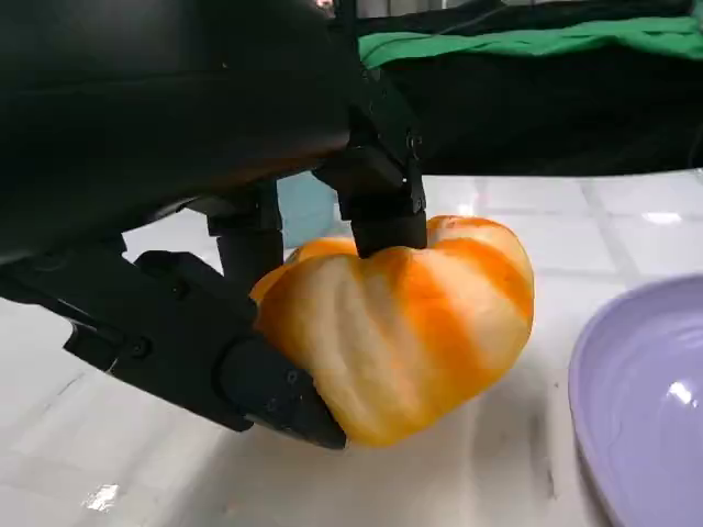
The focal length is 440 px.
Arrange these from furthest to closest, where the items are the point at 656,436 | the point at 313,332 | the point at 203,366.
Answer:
the point at 656,436 > the point at 313,332 > the point at 203,366

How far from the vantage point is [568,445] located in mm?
156

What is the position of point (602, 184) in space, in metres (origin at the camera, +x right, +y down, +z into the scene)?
(0.212, -0.070, 0.372)

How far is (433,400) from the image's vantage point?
12.0 cm

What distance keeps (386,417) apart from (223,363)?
48mm

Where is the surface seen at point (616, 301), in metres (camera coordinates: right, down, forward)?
(0.109, 0.015, 0.180)

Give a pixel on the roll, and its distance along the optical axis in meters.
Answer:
(406, 331), 0.119 meters

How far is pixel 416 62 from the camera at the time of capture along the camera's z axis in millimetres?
493

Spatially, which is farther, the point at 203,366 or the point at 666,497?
the point at 666,497

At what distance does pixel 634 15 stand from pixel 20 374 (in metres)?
0.786

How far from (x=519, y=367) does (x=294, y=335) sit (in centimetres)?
12.1

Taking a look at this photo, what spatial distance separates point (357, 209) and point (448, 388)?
0.059m

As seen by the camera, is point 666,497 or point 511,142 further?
point 511,142

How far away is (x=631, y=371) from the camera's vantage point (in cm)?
17.0

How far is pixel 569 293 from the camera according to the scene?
0.780ft

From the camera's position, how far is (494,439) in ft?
0.527

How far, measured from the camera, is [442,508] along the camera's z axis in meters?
0.139

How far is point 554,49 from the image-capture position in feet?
1.465
